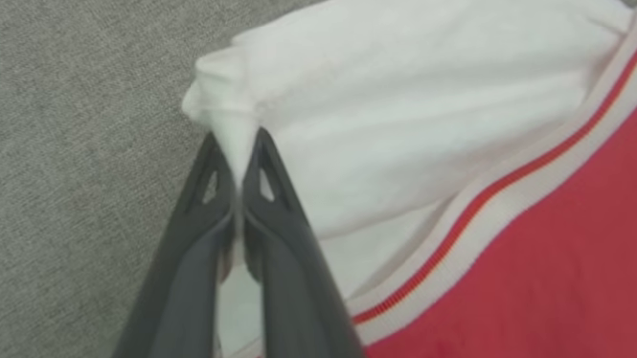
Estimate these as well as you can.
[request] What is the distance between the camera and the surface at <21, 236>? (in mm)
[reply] 138 millimetres
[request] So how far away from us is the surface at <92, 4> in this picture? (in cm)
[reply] 15.2 centimetres
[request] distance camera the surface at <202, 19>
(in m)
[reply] 0.156 metres
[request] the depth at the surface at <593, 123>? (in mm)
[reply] 168 millimetres
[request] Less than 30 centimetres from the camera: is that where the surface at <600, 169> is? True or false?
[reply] true
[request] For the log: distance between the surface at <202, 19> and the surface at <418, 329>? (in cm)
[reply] 12.1 centimetres
